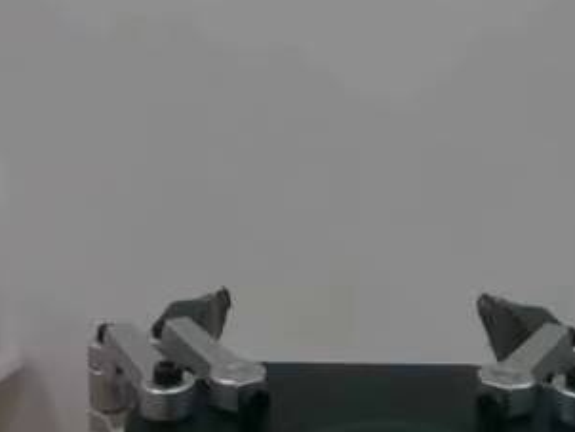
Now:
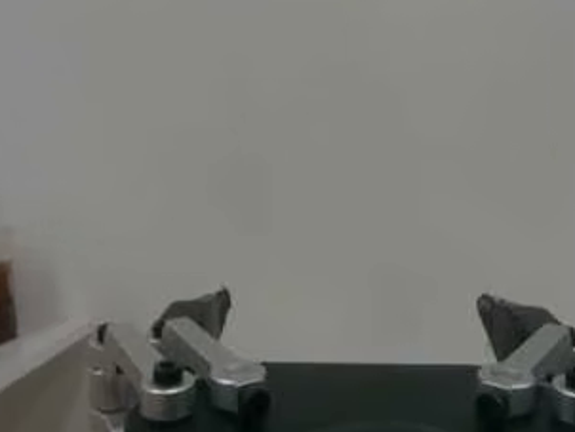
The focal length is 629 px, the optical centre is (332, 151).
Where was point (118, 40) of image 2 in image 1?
[59, 65]
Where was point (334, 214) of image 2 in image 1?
[276, 245]
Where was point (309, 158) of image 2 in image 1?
[252, 189]
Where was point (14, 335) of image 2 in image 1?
out of view
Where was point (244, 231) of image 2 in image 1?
[185, 262]
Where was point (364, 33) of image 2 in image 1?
[310, 65]
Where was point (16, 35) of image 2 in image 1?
out of view
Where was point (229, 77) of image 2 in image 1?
[173, 105]
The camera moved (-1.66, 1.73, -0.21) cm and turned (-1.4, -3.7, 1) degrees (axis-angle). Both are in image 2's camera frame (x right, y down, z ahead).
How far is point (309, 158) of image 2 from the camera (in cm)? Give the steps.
Same point in image 1: (252, 189)
Lens distortion: small
Corrected for the turn = (252, 189) rotated by (1.4, 3.7, -1) degrees = (294, 174)
Disparity in y = 174 - 158 = 16 px
Pixels from centre = 174 - 151 = 23 px
Depth = (focal length * move down - pixels from centre * move ahead) / disparity = (629 * 1.73 - 23 * (-0.21)) / 16 = (1088.17 - (-4.83)) / 16 = 1093 / 16 = 68.3 cm
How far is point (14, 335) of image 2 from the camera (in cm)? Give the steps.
Same point in image 1: out of view, so can't triangulate
Depth ~ 67.4 cm
